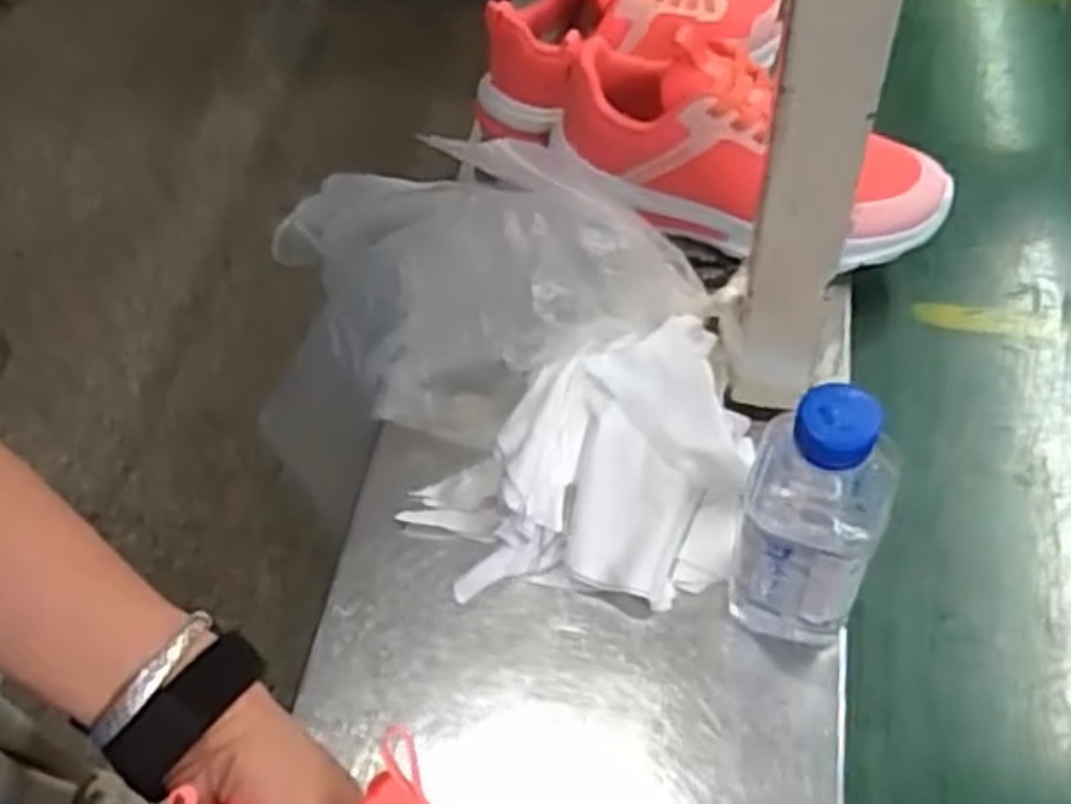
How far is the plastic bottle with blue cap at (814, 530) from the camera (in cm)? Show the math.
Edges: (847, 382), (781, 639)
Physical size ≈ 12.2 cm
Size in the image = √((847 - 781)² + (639 - 382)²) = 265 px
Focal length ≈ 1080 px
Depth = focal length × physical size / size in the image = 1080 × 12.2 / 265 = 49.7 cm
